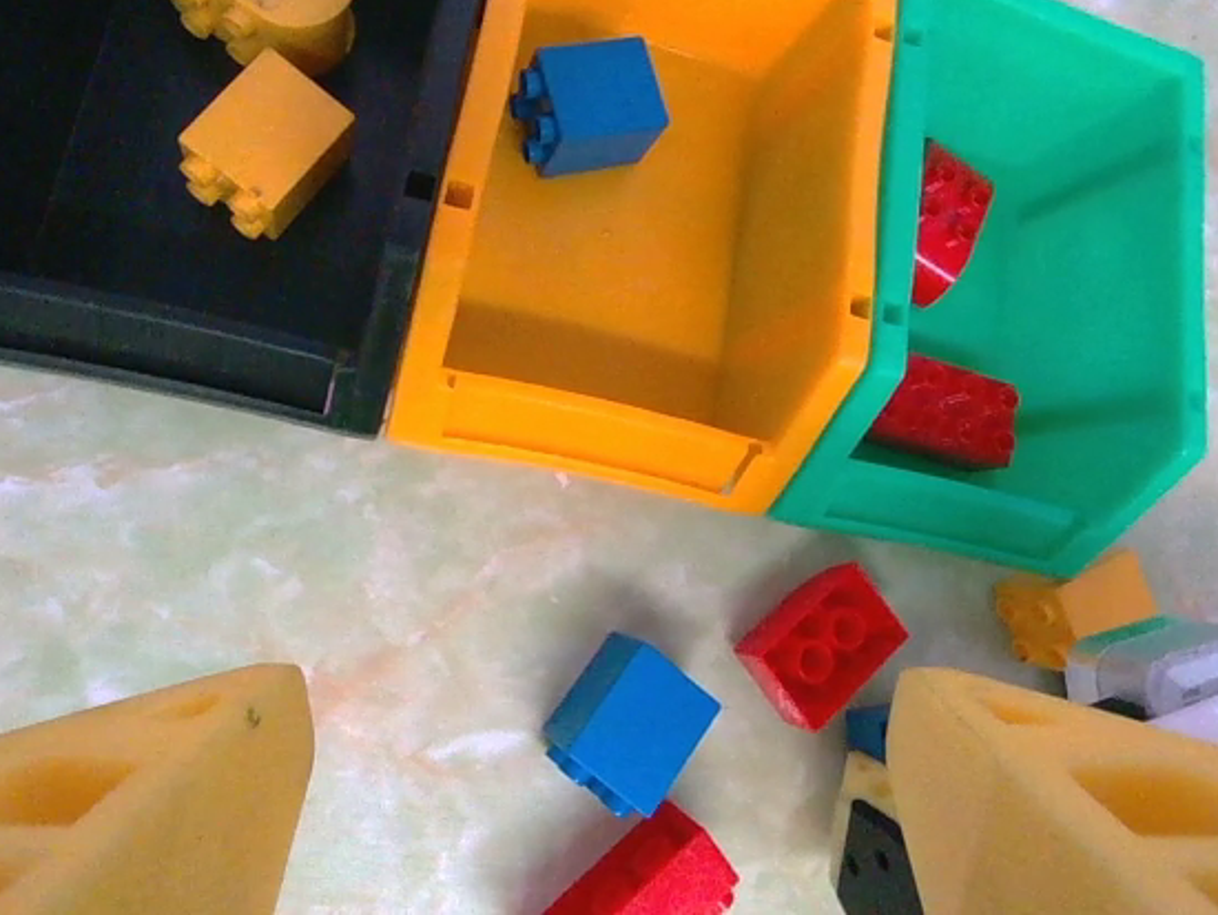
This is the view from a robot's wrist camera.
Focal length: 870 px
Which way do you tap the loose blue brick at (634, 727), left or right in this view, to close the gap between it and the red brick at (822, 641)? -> right
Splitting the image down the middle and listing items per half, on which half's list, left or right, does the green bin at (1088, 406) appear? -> right
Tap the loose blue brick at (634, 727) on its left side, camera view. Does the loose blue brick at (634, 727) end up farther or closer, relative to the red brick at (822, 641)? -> closer
